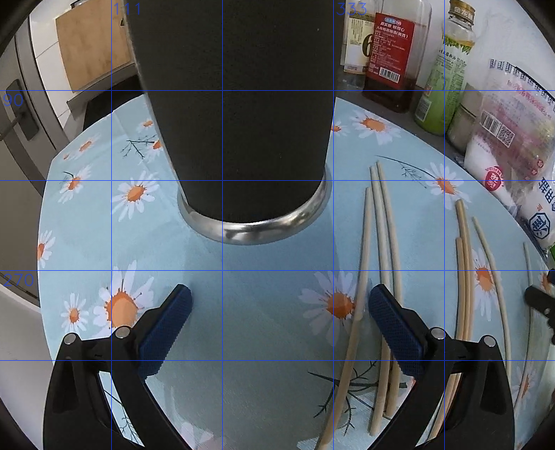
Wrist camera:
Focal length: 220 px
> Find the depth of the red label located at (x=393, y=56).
Maybe 7.5 in.
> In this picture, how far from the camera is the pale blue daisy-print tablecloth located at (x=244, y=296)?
Roughly 4.5 in.
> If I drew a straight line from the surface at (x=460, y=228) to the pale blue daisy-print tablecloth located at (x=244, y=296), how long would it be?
6.9 in or so.
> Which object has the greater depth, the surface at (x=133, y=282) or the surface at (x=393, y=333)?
It's the surface at (x=133, y=282).
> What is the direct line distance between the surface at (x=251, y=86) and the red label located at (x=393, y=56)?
About 10.3 in, straight-line.
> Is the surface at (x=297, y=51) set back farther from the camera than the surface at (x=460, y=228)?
no
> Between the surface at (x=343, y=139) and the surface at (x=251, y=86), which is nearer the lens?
That would be the surface at (x=251, y=86).
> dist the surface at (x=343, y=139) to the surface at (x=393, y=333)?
~7.0 in
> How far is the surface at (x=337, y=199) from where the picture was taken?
6.0 in, roughly.
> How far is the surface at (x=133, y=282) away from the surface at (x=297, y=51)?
Roughly 6.0 in in a straight line.
